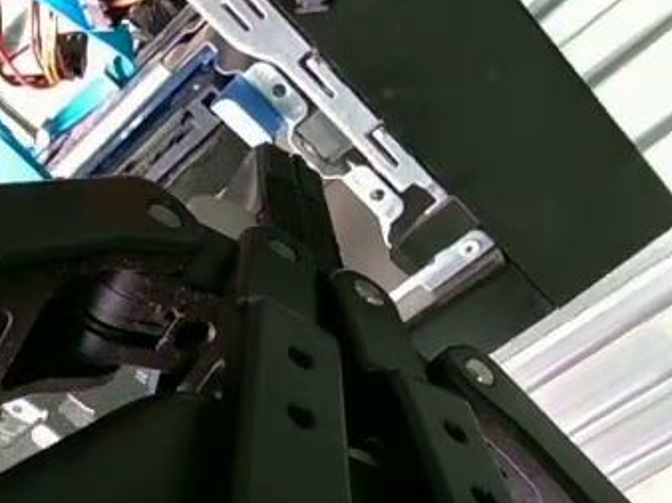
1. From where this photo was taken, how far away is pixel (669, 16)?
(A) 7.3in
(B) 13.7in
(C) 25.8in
(B) 13.7in
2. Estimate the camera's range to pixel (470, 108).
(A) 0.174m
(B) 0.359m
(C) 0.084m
(A) 0.174m
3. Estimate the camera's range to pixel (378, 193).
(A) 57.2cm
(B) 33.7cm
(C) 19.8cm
(C) 19.8cm
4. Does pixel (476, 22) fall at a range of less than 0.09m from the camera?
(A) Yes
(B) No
(B) No
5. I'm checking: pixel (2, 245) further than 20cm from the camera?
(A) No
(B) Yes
(A) No
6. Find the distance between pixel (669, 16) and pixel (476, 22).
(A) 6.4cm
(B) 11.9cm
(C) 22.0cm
(C) 22.0cm
